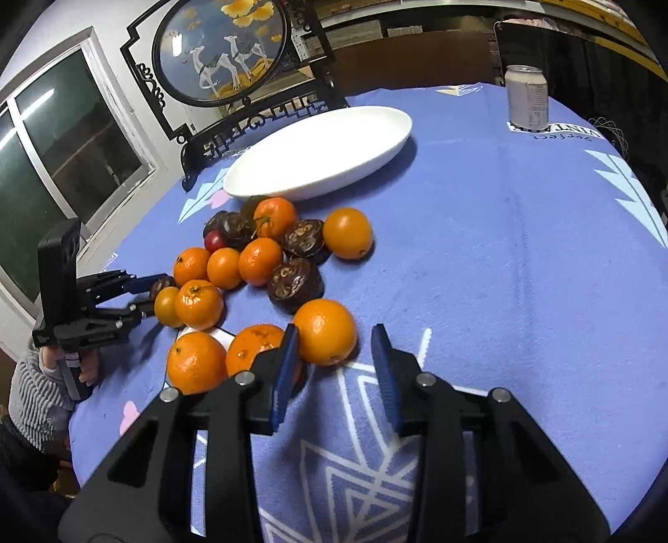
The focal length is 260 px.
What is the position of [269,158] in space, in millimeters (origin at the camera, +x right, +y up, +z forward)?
(-103, 168, 373)

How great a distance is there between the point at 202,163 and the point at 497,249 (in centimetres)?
61.0

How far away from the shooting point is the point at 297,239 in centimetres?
19.8

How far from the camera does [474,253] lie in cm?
15.6

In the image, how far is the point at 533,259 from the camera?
0.436ft

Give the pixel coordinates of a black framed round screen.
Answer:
(221, 54)

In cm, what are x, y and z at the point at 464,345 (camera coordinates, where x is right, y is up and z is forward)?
(7.0, -4.3, 12.0)

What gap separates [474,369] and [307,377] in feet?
0.308

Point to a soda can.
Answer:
(527, 102)

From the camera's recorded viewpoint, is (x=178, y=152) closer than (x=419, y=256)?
No

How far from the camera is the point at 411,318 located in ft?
0.470

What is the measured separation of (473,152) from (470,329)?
21.5 centimetres

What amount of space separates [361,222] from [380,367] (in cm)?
10.5

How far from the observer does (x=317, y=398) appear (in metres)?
0.129

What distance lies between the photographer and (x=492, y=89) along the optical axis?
36.6cm

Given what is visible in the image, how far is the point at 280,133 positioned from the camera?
38.7 centimetres

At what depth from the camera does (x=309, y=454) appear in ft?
0.350

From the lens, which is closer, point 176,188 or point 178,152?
point 176,188

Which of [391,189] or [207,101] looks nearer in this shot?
[391,189]
